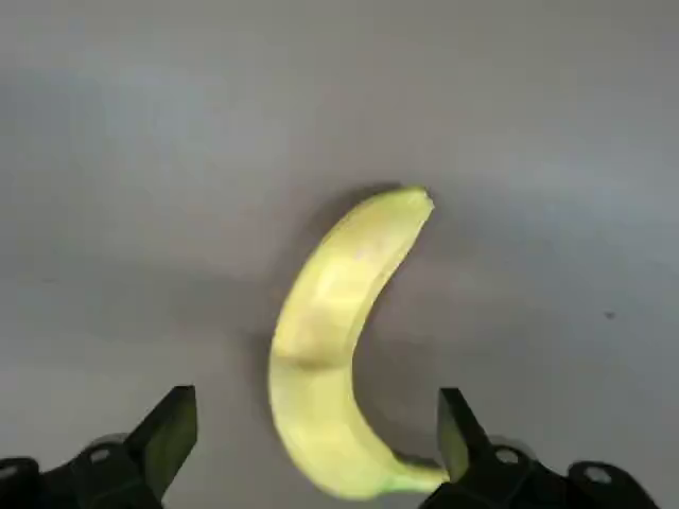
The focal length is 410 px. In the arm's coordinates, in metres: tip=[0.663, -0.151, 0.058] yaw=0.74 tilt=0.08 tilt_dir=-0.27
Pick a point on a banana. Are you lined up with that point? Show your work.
Banana: at (317, 361)
Going straight down, the gripper lands at: (321, 353)
Error right in the picture ≈ -0.002 m
Error up in the picture ≈ -0.004 m
Picture right, in the arm's axes = (cos(yaw), sin(yaw)) = (cos(0.74), sin(0.74)) = (0.738, 0.674)
Picture up, in the arm's axes = (-sin(yaw), cos(yaw)) = (-0.674, 0.738)
Move = error right × picture right + error up × picture up = -0.002 × (0.738, 0.674) + (-0.004) × (-0.674, 0.738) = (0.001, -0.004) m
New position = tip + move = (0.663, -0.151) + (0.001, -0.004) = (0.664, -0.155) m
Distance to move = √(0.001² + (-0.004)²) = 0.004 m
Lined up (within 0.02 m)? 0.004 < 0.02, so yes
